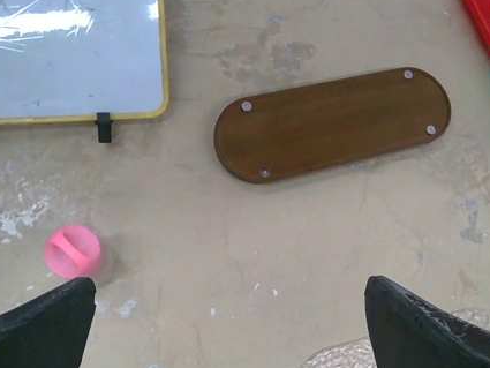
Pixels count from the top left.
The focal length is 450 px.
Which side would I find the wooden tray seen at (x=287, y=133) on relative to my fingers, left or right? right
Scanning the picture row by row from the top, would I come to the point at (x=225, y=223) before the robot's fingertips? yes
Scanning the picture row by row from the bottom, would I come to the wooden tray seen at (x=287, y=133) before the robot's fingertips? no
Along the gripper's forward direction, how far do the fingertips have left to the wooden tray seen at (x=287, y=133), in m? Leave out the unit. 0.325
